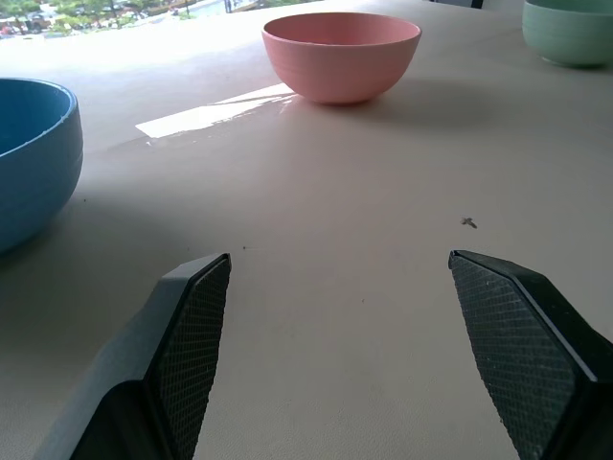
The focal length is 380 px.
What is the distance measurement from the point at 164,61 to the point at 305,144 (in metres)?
0.31

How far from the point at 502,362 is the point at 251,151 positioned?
24.8 centimetres

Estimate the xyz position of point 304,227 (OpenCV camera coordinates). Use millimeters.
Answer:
(-2, -2, 215)

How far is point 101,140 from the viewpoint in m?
0.32

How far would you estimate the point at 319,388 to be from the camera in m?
0.14

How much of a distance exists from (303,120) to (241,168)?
3.79 inches

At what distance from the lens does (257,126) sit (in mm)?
331

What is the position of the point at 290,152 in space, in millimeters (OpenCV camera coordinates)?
(-12, -59, 291)

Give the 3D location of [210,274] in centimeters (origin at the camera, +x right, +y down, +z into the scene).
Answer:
(-2.2, 1.0, 8.7)

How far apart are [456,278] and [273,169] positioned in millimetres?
186

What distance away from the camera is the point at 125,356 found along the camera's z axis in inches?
2.44

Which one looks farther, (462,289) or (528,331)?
(462,289)

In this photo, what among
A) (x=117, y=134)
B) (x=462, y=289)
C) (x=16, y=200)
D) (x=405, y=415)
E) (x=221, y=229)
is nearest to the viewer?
(x=462, y=289)

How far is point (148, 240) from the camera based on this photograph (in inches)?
8.18

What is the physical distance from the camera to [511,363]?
2.93 inches

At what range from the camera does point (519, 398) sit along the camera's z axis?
0.07 m

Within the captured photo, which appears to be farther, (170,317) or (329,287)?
(329,287)

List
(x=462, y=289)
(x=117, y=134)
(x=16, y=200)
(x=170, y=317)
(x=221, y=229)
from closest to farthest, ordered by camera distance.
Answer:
1. (x=170, y=317)
2. (x=462, y=289)
3. (x=16, y=200)
4. (x=221, y=229)
5. (x=117, y=134)

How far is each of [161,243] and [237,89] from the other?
25.8cm

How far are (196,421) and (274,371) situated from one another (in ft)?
0.23

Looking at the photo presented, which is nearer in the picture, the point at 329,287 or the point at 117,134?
the point at 329,287

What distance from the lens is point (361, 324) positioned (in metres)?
0.16

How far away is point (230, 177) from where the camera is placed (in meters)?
0.26
